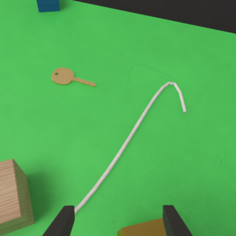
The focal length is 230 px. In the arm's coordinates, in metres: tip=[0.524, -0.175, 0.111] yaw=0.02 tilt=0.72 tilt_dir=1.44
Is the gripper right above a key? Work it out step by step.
Key: at (67, 78)
Going straight down, the gripper lands at: (106, 230)
Offset right in the picture ≈ -0.055 m
Offset up in the picture ≈ 0.171 m
Picture right, in the arm's axes = (cos(yaw), sin(yaw)) = (cos(0.02), sin(0.02)) = (1.000, 0.020)
Picture up, in the arm's axes = (-sin(yaw), cos(yaw)) = (-0.020, 1.000)
Move = offset right * picture right + offset up * picture up = -0.055 * (1.000, 0.020) + 0.171 * (-0.020, 1.000) = (-0.058, 0.170) m
Goal = tip + move = (0.524, -0.175) + (-0.058, 0.170) = (0.466, -0.005) m
Length of the move = sqrt((-0.058)^2 + 0.170^2) = 0.180 m
Lined up (within 0.02 m)? 0.180 >= 0.02, so no
